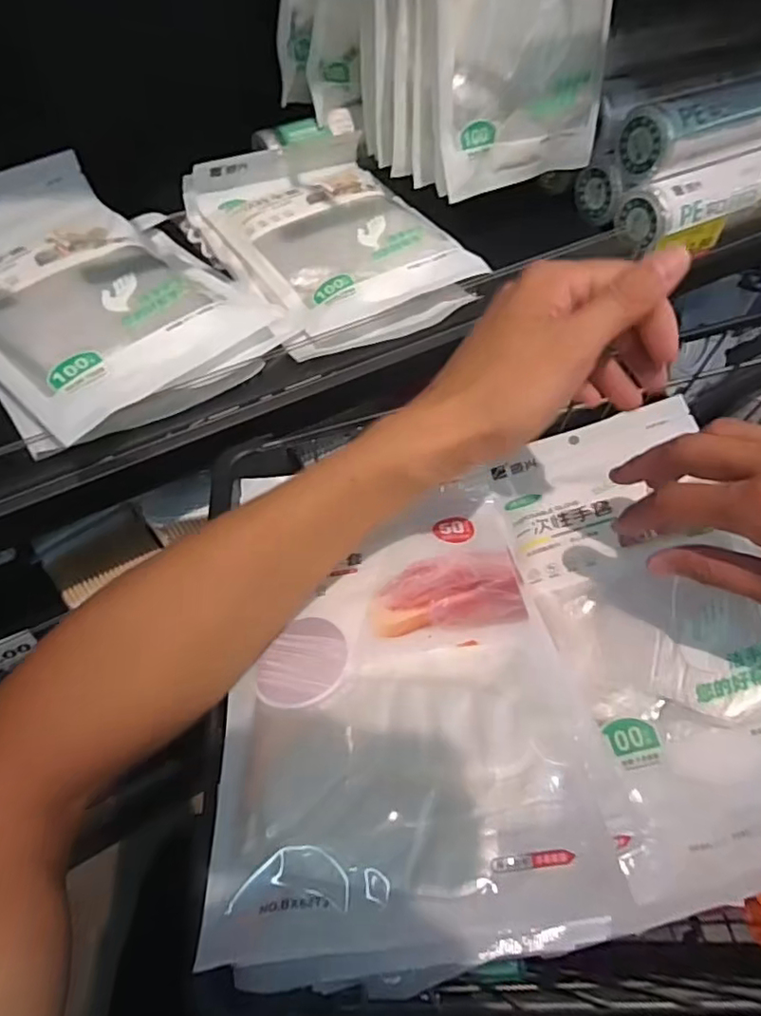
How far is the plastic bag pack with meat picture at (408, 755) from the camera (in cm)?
30.5
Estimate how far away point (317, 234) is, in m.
0.477
